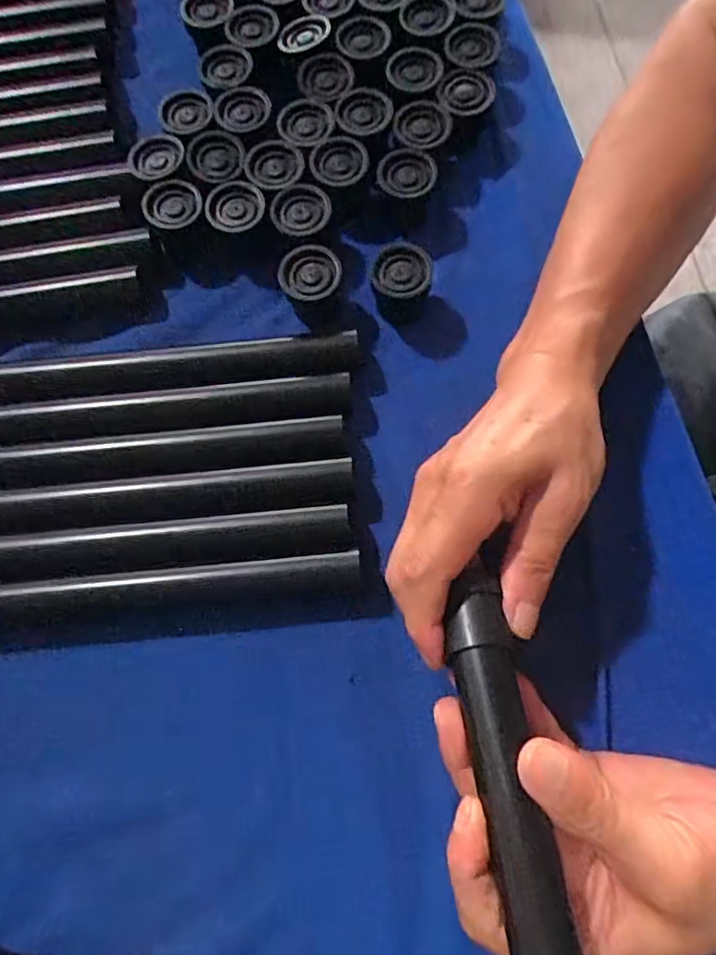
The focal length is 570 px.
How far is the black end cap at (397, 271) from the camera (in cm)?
33.8
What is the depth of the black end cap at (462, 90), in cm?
35.7
